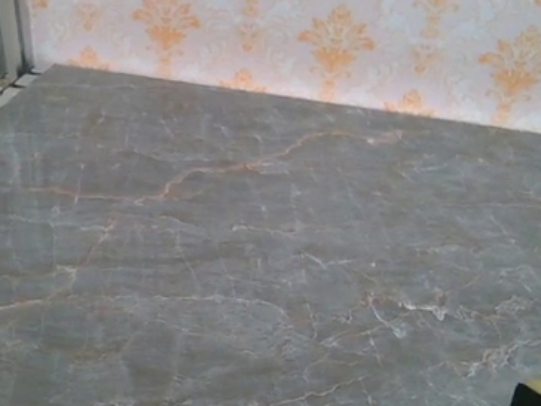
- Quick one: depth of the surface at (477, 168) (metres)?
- Roughly 0.400 metres.
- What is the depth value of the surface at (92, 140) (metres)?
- Roughly 0.378 metres.
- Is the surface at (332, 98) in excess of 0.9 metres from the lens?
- No.
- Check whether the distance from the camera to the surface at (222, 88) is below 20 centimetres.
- No.
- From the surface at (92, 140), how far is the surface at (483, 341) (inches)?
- Roughly 10.2 inches.
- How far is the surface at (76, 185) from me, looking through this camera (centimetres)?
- Roughly 33.4 centimetres.
